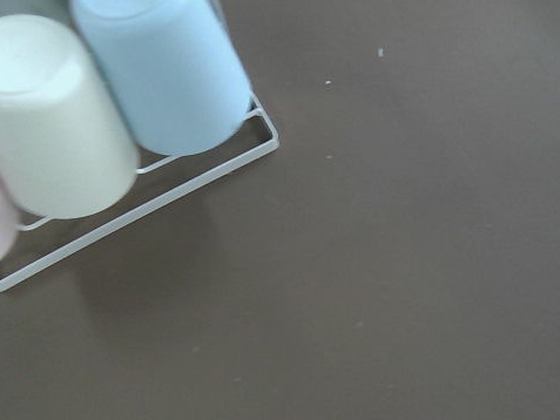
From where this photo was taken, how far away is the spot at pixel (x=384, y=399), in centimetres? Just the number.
37.0
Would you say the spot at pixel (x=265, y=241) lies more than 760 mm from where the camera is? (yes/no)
No
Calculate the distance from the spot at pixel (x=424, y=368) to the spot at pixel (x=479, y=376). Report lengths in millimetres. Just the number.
37
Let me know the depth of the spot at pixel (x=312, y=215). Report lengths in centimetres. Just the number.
41.1
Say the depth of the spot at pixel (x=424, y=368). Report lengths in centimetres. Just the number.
37.2
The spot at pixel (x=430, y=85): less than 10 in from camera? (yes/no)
No
